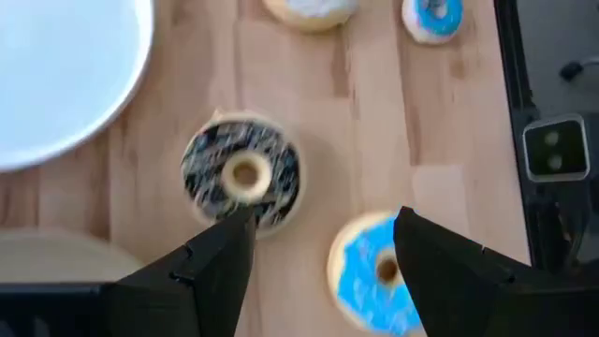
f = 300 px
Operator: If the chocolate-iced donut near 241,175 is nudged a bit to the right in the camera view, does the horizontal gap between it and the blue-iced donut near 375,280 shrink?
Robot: Yes.
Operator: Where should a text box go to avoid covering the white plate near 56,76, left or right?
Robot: Right.
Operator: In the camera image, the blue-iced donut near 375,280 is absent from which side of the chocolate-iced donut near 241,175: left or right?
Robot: Left.
